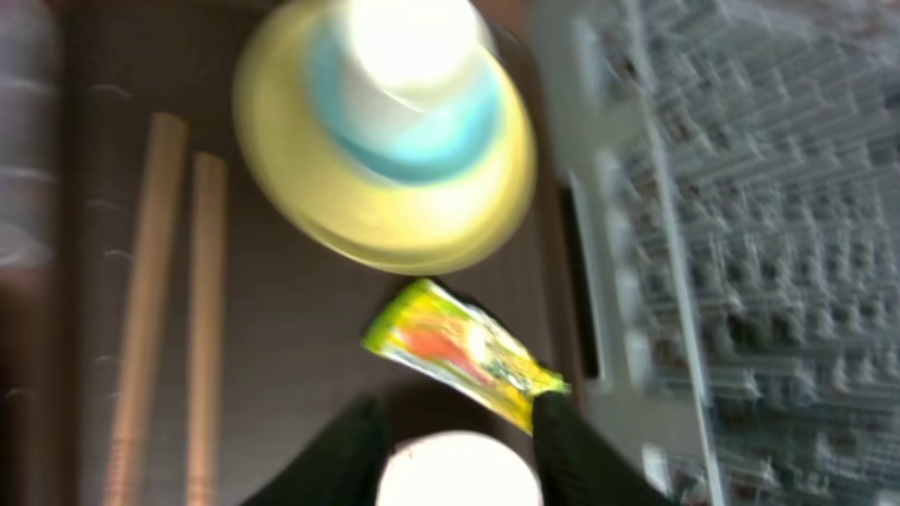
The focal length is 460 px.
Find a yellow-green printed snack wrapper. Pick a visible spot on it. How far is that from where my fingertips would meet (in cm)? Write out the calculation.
Where the fingertips would meet: pixel (448, 415), depth ≈ 9.5 cm
Yellow-green printed snack wrapper: pixel (432, 332), depth ≈ 28.5 cm
Ahead = object depth - fingertip depth = 28.5 - 9.5 = 19.0 cm
Right of the fingertips ≈ -1.2 cm
Down from the fingertips ≈ 1.5 cm
Total distance = sqrt(ahead^2 + right^2 + down^2) = sqrt(19.0^2 + (-1.2)^2 + 1.5^2) = 19.1 cm
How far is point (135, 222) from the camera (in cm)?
23.2
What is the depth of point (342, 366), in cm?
26.4
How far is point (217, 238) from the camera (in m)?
0.247
